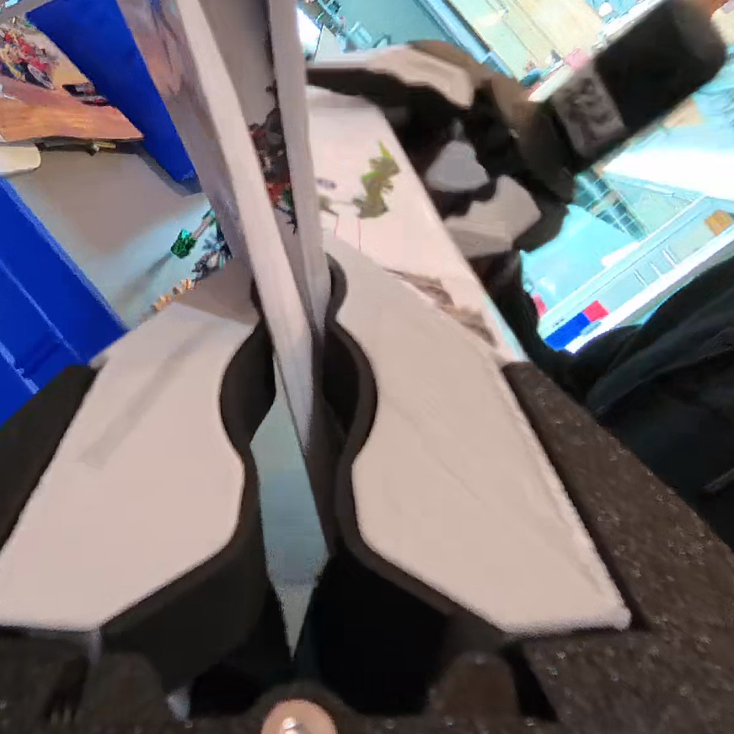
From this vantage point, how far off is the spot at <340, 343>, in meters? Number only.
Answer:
0.101
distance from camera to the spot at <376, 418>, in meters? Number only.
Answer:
0.088
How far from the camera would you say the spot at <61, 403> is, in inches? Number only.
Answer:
3.4
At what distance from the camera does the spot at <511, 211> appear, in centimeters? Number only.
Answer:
29.3
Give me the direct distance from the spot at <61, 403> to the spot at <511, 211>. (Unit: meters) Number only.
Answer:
0.241
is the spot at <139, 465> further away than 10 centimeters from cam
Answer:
No.
